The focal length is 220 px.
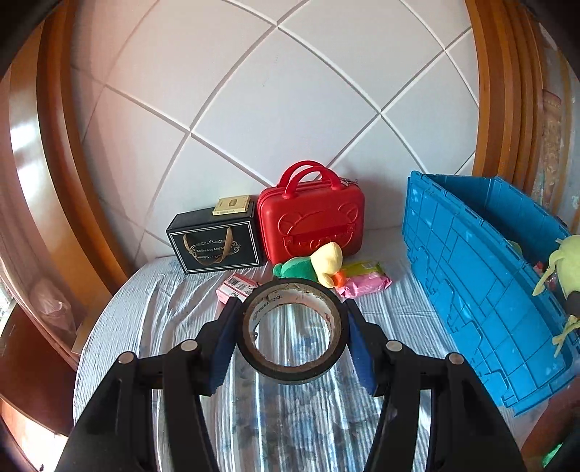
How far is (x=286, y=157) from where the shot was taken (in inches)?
25.28

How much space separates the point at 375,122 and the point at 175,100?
61.3cm

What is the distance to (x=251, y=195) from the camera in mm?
703

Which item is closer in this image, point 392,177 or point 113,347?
point 113,347

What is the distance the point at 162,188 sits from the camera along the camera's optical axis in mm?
655

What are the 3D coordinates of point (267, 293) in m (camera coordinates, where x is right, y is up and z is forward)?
(-0.012, -0.025, 0.117)

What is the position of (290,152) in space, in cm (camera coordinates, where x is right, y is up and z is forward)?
(0.4, 28.2, 63.4)

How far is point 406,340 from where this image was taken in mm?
435

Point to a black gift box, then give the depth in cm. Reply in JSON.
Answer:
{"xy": [215, 241], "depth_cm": 63.1}

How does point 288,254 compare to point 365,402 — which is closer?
point 365,402

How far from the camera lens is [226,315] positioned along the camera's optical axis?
0.100m

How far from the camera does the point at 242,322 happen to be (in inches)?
4.16

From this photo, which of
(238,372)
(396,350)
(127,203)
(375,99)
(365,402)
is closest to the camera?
(396,350)

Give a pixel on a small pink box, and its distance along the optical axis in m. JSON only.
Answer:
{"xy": [236, 286], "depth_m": 0.564}

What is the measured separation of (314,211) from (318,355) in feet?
1.136

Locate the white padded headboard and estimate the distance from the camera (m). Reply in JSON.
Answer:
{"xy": [275, 108], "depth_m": 0.552}

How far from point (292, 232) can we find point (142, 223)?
58.8 cm

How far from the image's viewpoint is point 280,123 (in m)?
0.580

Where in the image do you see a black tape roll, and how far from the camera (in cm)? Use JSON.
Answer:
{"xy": [270, 371], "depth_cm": 9.3}

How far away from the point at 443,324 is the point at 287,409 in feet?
1.390

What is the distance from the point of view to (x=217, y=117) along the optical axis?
0.550 metres

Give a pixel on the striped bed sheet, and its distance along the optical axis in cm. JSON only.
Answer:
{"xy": [152, 312], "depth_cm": 57.0}

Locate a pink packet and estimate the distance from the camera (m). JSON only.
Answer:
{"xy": [366, 281], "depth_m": 0.552}
